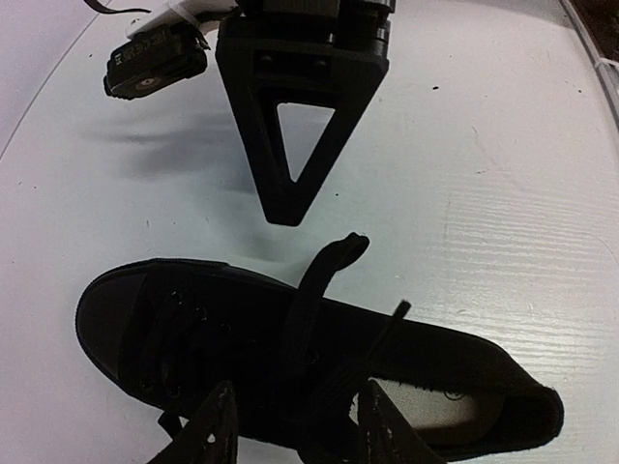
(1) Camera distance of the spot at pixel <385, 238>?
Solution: 7.6 inches
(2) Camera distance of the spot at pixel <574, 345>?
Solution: 5.7 inches
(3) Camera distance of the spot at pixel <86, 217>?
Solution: 9.5 inches
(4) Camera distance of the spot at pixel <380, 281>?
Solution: 7.2 inches
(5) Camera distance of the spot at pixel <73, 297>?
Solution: 8.5 inches
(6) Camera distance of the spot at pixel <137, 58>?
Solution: 5.3 inches
